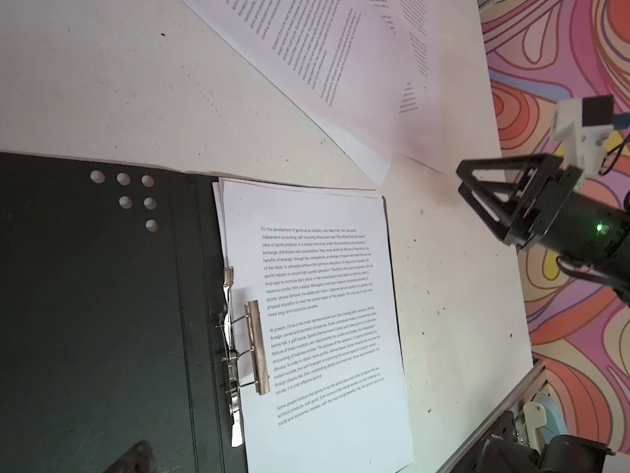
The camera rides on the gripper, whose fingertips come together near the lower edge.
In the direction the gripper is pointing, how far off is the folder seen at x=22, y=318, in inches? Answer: About 3.9 inches along the axis.
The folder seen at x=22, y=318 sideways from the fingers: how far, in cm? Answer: Close to 16.6 centimetres to the left.
